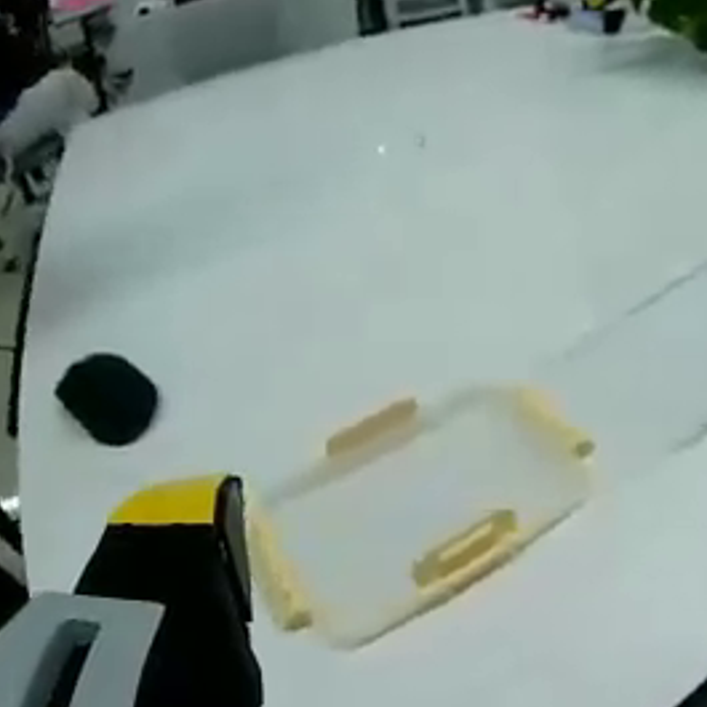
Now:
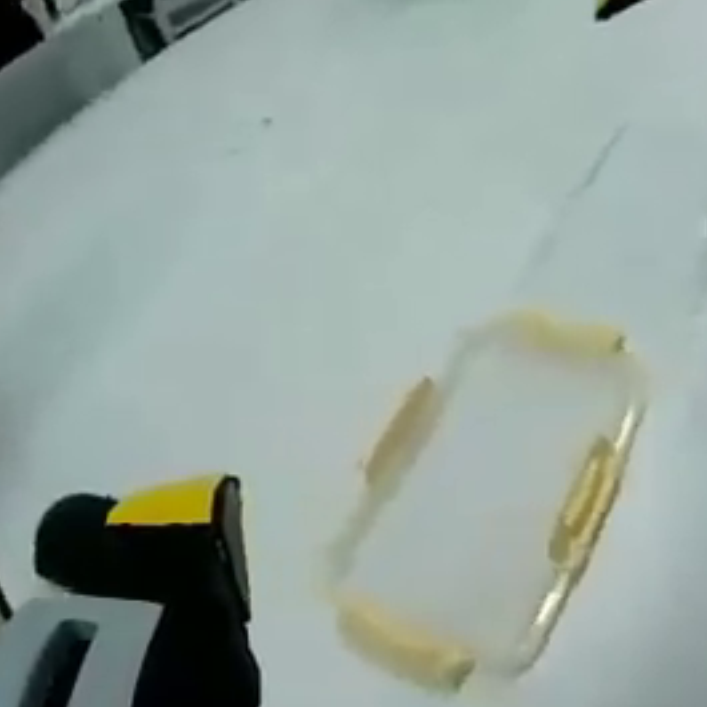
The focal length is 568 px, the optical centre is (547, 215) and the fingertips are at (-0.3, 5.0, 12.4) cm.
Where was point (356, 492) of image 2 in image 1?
[317, 457]
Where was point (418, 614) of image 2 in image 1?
[299, 563]
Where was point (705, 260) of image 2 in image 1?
out of view
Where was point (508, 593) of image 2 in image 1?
[375, 587]
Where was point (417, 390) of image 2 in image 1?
[400, 405]
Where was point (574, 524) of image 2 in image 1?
[447, 563]
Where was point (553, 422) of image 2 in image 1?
[485, 483]
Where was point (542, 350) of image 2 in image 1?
[518, 428]
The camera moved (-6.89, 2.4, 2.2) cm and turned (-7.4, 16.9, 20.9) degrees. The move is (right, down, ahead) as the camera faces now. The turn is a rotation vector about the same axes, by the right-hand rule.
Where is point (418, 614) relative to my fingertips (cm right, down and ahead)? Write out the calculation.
Match in image 1: (299, 563)
Lens distortion: significant, but it mostly cancels in the depth
Corrected for the turn = (299, 563) rotated by (7.4, -16.9, -20.9) degrees = (250, 611)
Disparity in x = 250 - 418 = -168 px
Pixels from centre = 250 - 547 = -297 px
Depth = (focal length · move right - pixels from centre · move ahead) / disparity = (568 · (-6.89) - (-297) · 2.2) / (-168) = (-3913.52 - (-653.4)) / (-168) = -3260.12 / (-168) = 19.4 cm
Right of the camera ≈ -5.5 cm
Down from the camera ≈ 17.0 cm
Offset = (right, down, depth) - fingertips = (-5.5, 17.0, 19.4) - (-0.3, 5.0, 12.4) = (-5.2, 12.0, 7.0) cm
If I closed now, would that point be between the fingertips? no
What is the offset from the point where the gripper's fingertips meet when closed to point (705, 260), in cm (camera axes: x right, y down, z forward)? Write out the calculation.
Match in image 1: out of view, so can't triangulate
Depth ≈ 34.8 cm
Right of the camera ≈ 10.0 cm
Down from the camera ≈ 2.8 cm
Offset = (right, down, depth) - fingertips = (10.0, 2.8, 34.8) - (-0.3, 5.0, 12.4) = (10.3, -2.2, 22.4) cm
If I closed now, would that point be between the fingertips? no
